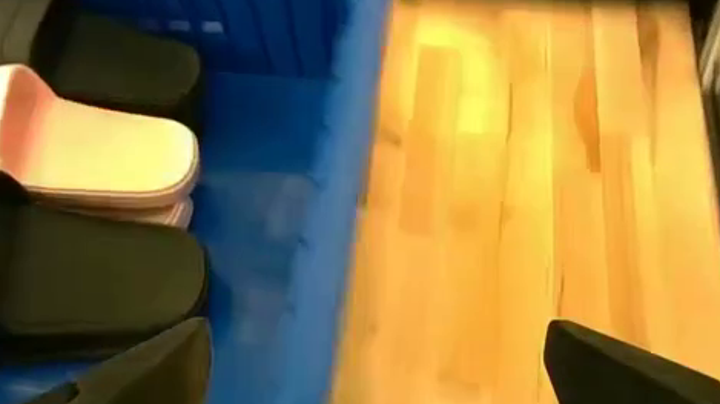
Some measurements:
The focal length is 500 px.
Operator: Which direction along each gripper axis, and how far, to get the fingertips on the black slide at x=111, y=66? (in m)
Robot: 0.208 left, 0.061 up, 0.364 forward
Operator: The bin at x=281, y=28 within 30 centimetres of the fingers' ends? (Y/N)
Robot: N.
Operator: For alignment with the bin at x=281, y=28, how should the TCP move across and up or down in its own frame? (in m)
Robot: 0.060 left, 0.093 up
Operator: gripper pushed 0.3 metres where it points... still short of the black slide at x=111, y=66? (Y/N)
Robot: Y.
